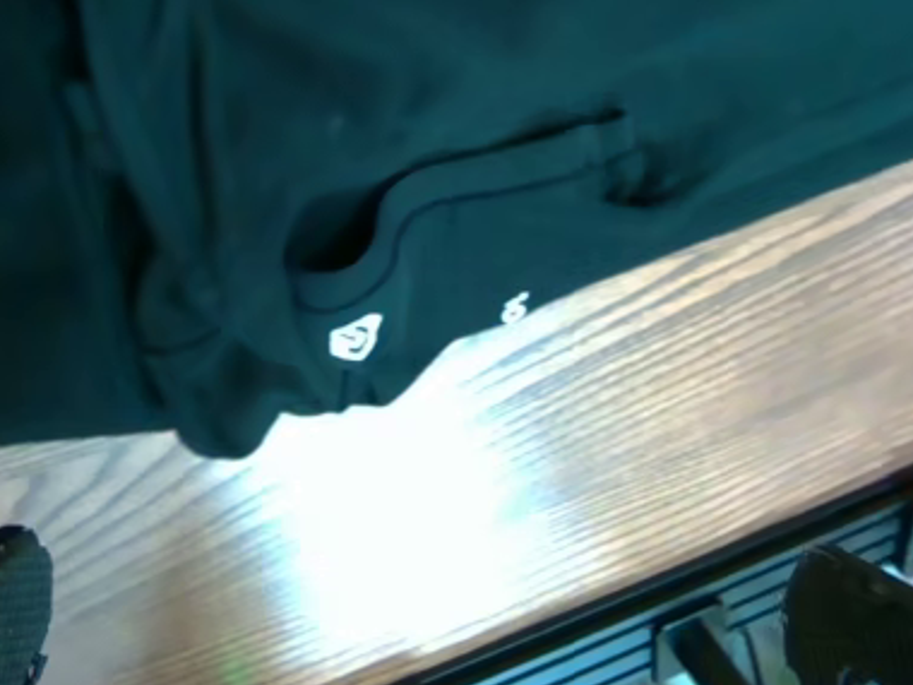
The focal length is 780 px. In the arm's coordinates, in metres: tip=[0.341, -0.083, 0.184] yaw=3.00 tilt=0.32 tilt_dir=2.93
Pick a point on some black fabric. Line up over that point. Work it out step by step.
Black fabric: pixel (267, 138)
Spot straight below the gripper: (241, 152)
Gap right in the picture ≈ 0.008 m
Gap up in the picture ≈ 0.004 m
Picture right, in the arm's axes = (cos(yaw), sin(yaw)) = (cos(3.00), sin(3.00)) = (-0.990, 0.141)
Picture up, in the arm's axes = (-sin(yaw), cos(yaw)) = (-0.141, -0.990)
Move = gap right · picture right + gap up · picture up = 0.008 · (-0.990, 0.141) + 0.004 · (-0.141, -0.990) = (-0.008, -0.003) m
Goal = tip + move = (0.341, -0.083) + (-0.008, -0.003) = (0.333, -0.086) m
Length of the move = √((-0.008)² + (-0.003)²) = 0.009 m
Lined up before moving (within 0.02 m)? 0.009 < 0.02, so yes
